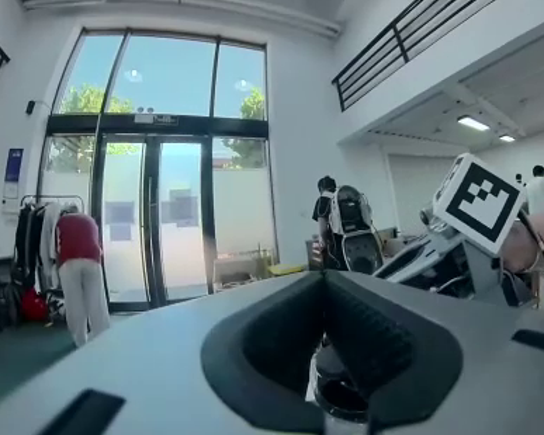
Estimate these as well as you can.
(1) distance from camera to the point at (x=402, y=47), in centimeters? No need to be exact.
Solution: About 200 centimeters.
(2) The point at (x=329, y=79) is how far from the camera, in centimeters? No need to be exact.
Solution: About 367 centimeters.
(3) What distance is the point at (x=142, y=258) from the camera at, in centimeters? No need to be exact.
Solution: About 318 centimeters.
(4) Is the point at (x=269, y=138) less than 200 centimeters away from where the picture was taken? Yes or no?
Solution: No.
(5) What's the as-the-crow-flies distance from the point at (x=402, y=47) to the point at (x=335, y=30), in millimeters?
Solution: About 2110 millimeters.
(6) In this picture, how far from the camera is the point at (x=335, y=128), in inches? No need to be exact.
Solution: About 146 inches.
